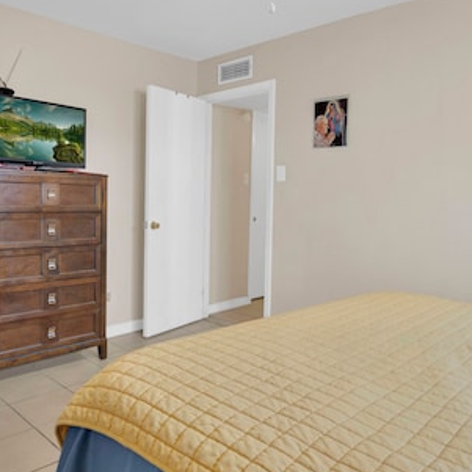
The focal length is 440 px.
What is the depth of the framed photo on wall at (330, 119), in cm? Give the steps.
Edge pixels: (331, 98), (330, 147)
True size: about 35.3 cm
Size in pixels = sqrt((331 - 330)^2 + (147 - 98)^2) = 49 px
Depth = focal length * true size / size in pixels = 440 * 35.3 / 49 = 317.0 cm
